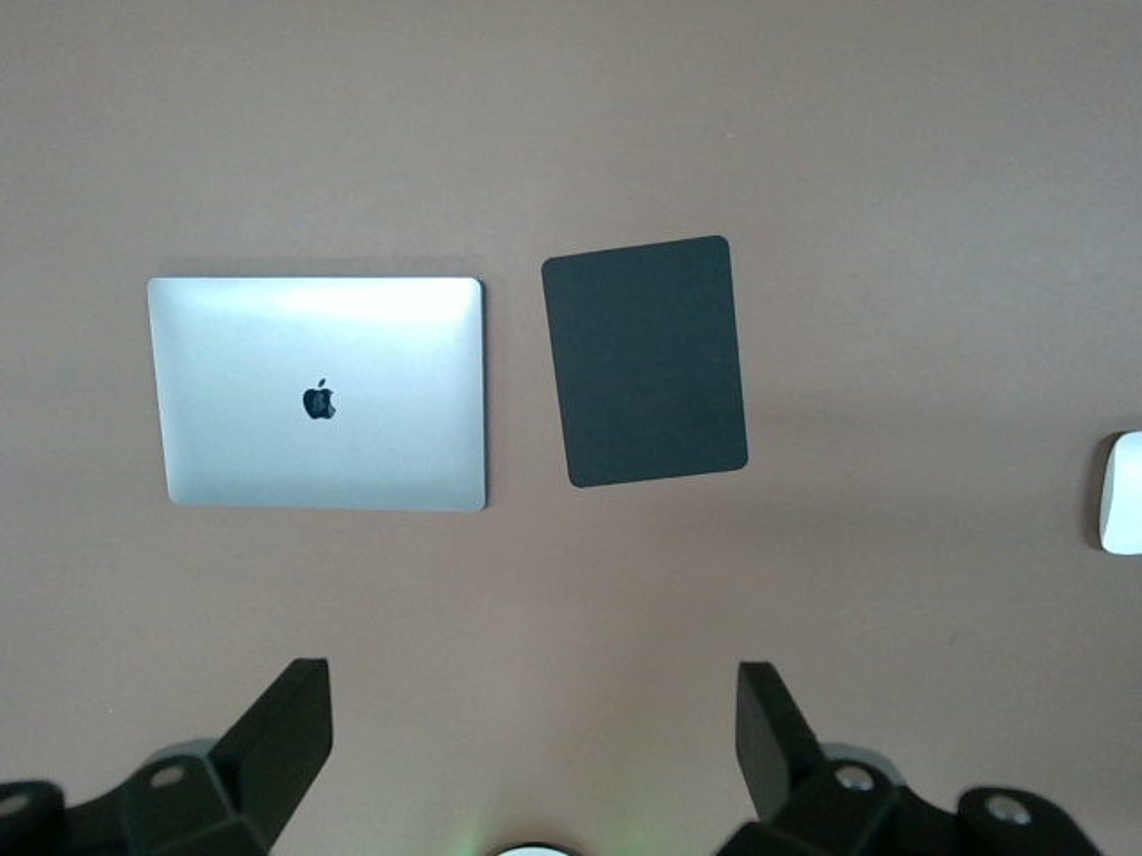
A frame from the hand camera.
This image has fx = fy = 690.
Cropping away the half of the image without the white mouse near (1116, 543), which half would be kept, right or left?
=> Right.
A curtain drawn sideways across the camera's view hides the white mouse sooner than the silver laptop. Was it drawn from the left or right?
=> Right.
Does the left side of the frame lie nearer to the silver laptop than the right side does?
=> Yes.
